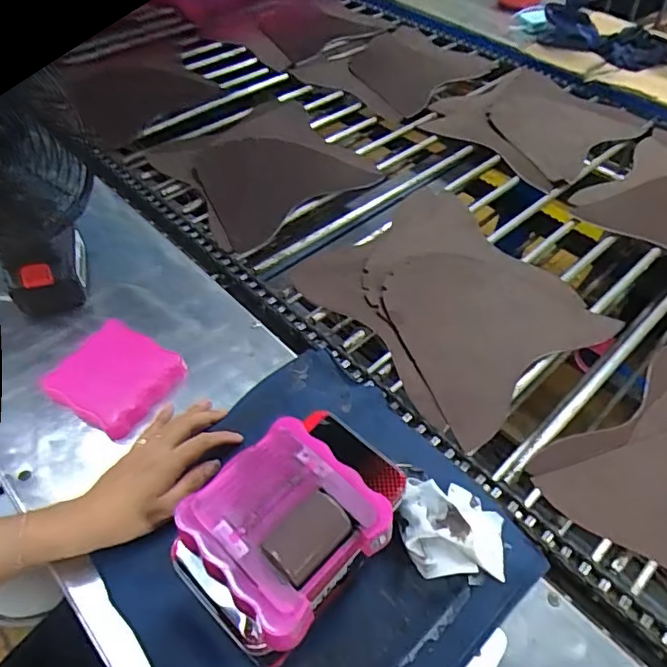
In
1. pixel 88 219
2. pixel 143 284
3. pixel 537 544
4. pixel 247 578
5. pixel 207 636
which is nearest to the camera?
pixel 247 578

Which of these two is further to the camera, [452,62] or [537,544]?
[452,62]

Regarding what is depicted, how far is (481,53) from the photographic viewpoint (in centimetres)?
108.4

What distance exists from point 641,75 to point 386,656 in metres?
1.126

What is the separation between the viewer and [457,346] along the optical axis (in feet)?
1.993

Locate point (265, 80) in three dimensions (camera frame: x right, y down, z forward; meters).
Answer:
(-0.133, -0.494, 1.022)

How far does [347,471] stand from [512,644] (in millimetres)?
204

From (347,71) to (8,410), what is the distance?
0.968 meters

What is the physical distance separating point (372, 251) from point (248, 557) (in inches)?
18.82

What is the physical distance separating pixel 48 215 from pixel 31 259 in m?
0.056

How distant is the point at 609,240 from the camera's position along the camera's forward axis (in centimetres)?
74.4

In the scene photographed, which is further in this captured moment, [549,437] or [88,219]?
[88,219]

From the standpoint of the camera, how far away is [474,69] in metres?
1.075

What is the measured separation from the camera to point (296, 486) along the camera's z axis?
0.350 metres

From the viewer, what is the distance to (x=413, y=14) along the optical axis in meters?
1.176

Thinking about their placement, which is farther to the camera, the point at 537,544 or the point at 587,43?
the point at 587,43

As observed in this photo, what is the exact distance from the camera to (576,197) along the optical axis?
0.805m

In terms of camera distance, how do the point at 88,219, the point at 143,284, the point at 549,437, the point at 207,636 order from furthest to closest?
the point at 88,219 → the point at 143,284 → the point at 549,437 → the point at 207,636

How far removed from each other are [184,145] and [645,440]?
2.572 feet

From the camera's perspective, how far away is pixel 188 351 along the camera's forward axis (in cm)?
57.6

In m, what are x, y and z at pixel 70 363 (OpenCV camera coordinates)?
(-0.275, 0.032, 0.549)

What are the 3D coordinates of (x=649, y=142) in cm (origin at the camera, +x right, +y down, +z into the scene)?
(54.5, -32.9, 90.3)

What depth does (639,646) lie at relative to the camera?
0.432 meters
